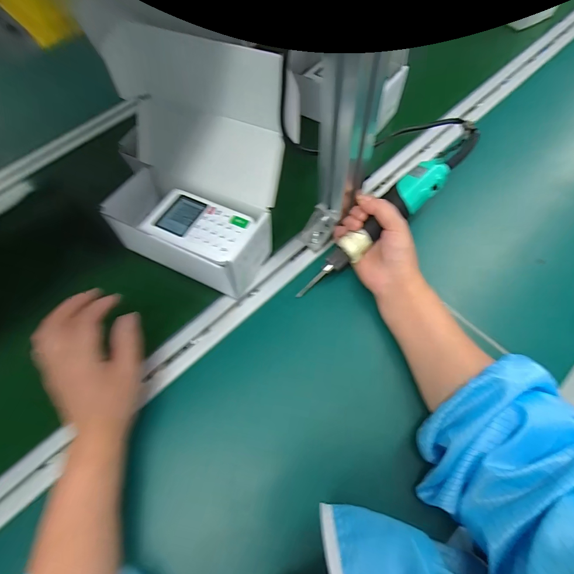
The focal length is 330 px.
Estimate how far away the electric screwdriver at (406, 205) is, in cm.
38.7
